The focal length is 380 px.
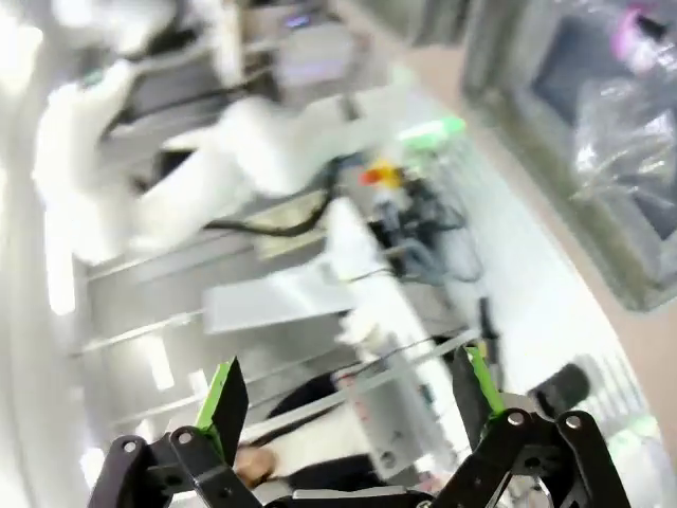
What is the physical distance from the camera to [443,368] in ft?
2.79

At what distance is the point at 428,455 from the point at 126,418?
2.18m

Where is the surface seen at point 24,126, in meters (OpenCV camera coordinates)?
(-2.494, -1.096, 2.230)

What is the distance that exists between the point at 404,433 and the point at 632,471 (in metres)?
0.77

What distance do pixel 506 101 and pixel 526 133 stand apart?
0.04 m

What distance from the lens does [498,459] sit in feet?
0.26

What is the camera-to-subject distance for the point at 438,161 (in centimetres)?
76.3

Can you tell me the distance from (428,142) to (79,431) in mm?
2567

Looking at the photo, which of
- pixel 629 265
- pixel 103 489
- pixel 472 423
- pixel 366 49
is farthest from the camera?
pixel 366 49

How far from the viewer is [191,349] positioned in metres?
2.63

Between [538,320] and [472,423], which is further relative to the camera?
[538,320]

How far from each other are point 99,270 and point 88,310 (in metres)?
0.34

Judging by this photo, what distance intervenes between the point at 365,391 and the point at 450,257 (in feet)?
1.68

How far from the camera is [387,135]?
2.327 feet

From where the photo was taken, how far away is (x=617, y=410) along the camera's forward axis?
501 millimetres

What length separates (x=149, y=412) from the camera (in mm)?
2361

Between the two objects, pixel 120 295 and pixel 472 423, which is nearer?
pixel 472 423

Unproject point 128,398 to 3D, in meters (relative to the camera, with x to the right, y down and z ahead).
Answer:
(-1.461, 0.949, 2.346)

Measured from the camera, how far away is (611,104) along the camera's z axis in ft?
0.73

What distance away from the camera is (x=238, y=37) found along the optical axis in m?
1.79

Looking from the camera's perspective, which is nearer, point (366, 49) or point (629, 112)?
point (629, 112)

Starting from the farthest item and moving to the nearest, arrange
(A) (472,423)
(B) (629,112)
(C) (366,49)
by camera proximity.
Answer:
(C) (366,49) → (B) (629,112) → (A) (472,423)

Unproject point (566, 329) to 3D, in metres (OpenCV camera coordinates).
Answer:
(0.403, 0.116, 0.592)
